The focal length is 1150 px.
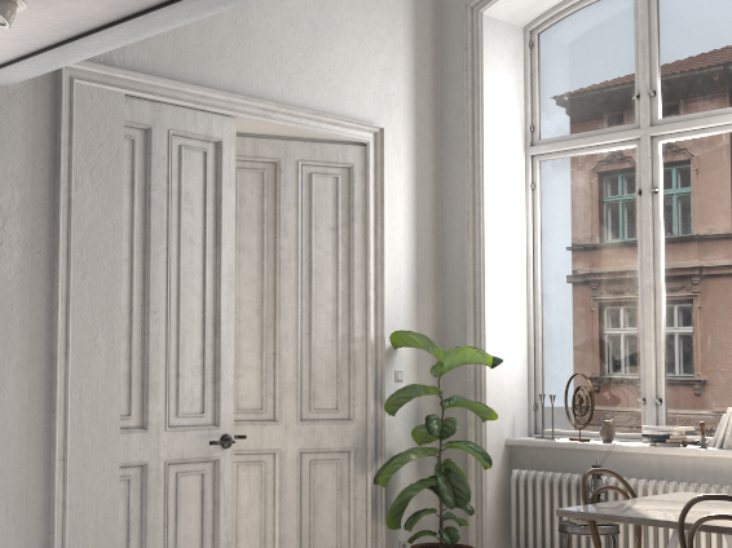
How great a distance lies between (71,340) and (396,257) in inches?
98.4

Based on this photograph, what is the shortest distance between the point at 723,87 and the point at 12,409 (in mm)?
4514

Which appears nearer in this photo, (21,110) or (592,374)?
(21,110)

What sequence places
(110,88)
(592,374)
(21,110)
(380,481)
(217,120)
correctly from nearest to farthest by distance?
1. (21,110)
2. (110,88)
3. (217,120)
4. (380,481)
5. (592,374)

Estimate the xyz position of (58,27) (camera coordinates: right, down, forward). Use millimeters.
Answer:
(-976, -783, 3596)

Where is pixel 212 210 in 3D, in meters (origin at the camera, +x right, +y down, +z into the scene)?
(-0.86, -0.36, 6.37)

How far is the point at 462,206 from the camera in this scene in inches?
301

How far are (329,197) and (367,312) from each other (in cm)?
76

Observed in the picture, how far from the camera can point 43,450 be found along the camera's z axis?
5436mm

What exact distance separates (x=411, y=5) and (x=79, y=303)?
3300 millimetres

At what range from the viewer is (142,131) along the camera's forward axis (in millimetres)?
6041

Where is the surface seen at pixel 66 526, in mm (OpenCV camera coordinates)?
(-1459, 1233, 5489)

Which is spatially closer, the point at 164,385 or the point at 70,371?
the point at 70,371

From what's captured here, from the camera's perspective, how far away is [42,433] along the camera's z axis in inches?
214

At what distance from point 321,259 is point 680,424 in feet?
7.85

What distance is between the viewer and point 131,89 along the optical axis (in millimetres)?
5939

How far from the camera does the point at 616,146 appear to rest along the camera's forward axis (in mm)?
7461

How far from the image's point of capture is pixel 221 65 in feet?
21.1

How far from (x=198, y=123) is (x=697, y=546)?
3.65 m

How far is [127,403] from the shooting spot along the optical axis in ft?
19.2

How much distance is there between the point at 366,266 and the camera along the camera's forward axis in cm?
722

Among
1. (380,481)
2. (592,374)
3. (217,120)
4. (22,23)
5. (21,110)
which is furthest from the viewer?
(592,374)

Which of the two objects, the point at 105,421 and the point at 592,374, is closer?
the point at 105,421
